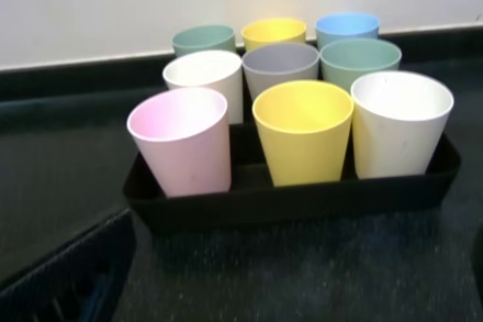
Placing cropped thumbnails of the white cup at [403, 100] and the yellow cup at [303, 108] side by side in their original left-to-right order, which would be at the right end, the white cup at [403, 100] or the yellow cup at [303, 108]? the white cup
If the robot finishes with the white cup at [403, 100] and moves on to the yellow cup at [303, 108], is its sideways motion in the image to the right or left? left
